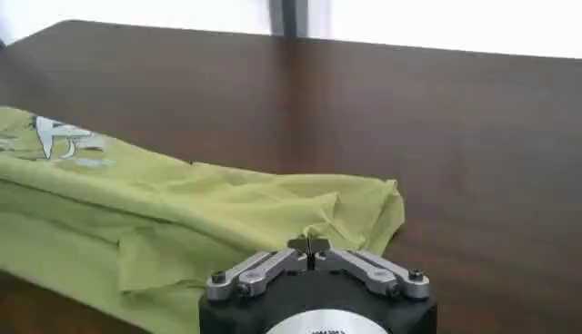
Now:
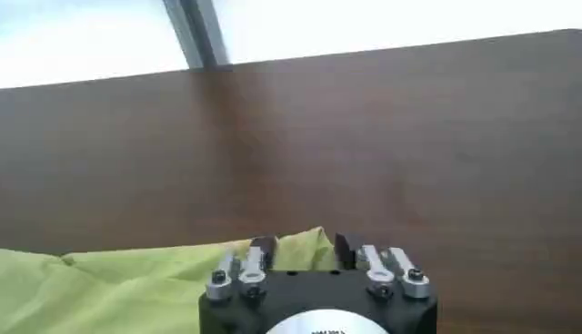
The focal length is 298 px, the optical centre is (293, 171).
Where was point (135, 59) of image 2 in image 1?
[224, 19]
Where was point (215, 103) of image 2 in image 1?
[304, 74]
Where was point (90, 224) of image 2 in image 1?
[207, 153]
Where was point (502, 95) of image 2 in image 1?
[566, 114]
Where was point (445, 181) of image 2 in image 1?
[497, 174]
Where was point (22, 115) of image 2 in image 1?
[136, 55]
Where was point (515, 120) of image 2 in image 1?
[572, 137]
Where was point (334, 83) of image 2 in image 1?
[411, 75]
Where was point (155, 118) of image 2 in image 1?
[251, 78]
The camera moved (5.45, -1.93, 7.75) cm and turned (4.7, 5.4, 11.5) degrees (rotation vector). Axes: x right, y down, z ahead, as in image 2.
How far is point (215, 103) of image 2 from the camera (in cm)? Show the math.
Match in image 1: (304, 74)
Lens distortion: small
With the camera's turn undone = (304, 74) rotated by (-4.7, -5.4, -11.5) degrees = (259, 102)
Disparity in x = 259 - 215 = 44 px
Pixels from centre = 259 - 293 = -34 px
Depth = (focal length * move right - pixels from centre * move ahead) / disparity = (298 * 5.45 - (-34) * 7.75) / 44 = (1624.1 - (-263.5)) / 44 = 1887.6 / 44 = 42.9 cm
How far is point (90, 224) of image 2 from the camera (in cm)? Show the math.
Match in image 1: (207, 153)
Lens distortion: small
With the camera's turn undone = (207, 153) rotated by (-4.7, -5.4, -11.5) degrees = (176, 198)
Disparity in x = 176 - 90 = 86 px
Pixels from centre = 176 - 293 = -117 px
Depth = (focal length * move right - pixels from centre * move ahead) / disparity = (298 * 5.45 - (-117) * 7.75) / 86 = (1624.1 - (-906.75)) / 86 = 2530.85 / 86 = 29.4 cm
